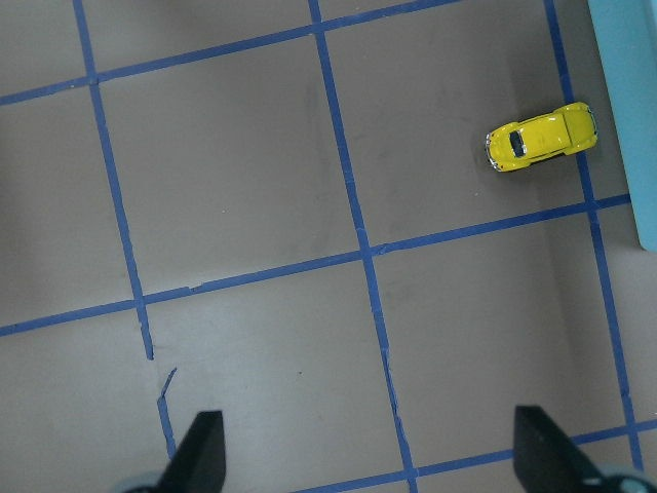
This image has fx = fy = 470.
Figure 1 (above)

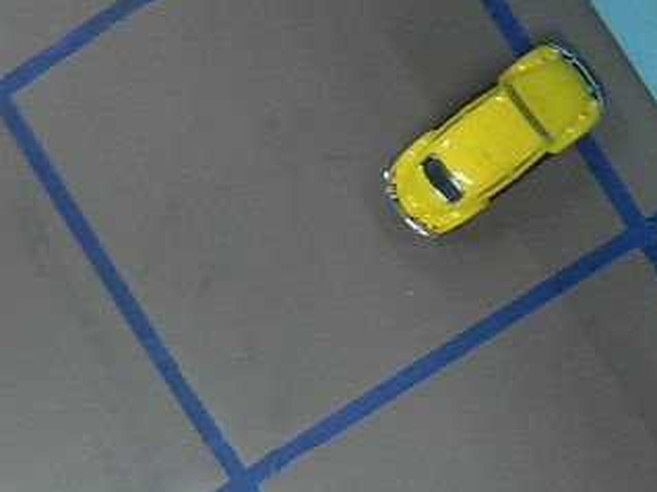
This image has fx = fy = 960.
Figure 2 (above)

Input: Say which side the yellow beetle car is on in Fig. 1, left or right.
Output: right
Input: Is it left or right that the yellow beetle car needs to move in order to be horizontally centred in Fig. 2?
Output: left
